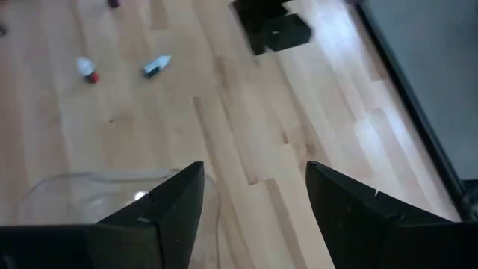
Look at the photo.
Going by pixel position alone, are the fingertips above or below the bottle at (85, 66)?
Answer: Below
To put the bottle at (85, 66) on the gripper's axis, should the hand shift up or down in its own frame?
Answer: up
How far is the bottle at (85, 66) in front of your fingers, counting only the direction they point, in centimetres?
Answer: 23.1
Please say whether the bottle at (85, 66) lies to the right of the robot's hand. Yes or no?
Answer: No
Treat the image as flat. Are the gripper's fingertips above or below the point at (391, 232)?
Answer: Above
